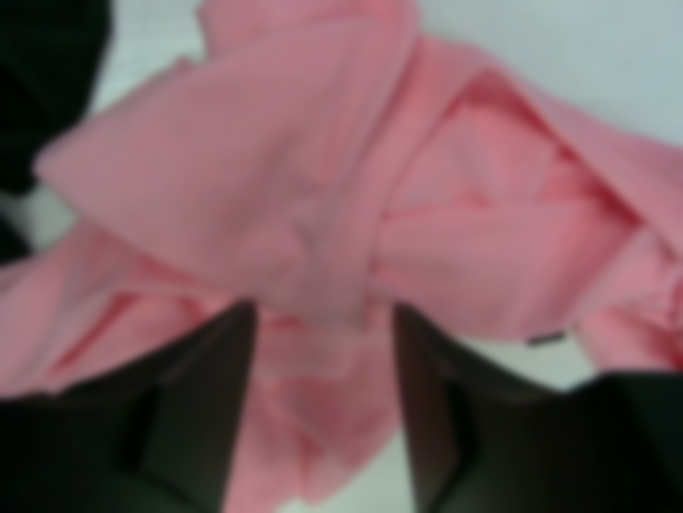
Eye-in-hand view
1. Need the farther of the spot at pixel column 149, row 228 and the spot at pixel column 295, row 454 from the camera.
spot at pixel column 295, row 454
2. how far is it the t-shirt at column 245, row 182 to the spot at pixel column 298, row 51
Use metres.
0.05
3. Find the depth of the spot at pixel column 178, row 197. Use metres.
0.14
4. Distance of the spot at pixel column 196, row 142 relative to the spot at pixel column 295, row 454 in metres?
0.15
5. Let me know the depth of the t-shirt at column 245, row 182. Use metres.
0.14
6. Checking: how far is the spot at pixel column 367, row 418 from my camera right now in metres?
0.20
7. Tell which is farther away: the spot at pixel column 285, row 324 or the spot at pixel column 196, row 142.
spot at pixel column 285, row 324
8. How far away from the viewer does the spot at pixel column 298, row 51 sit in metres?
0.13
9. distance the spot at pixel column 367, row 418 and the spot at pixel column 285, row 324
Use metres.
0.06
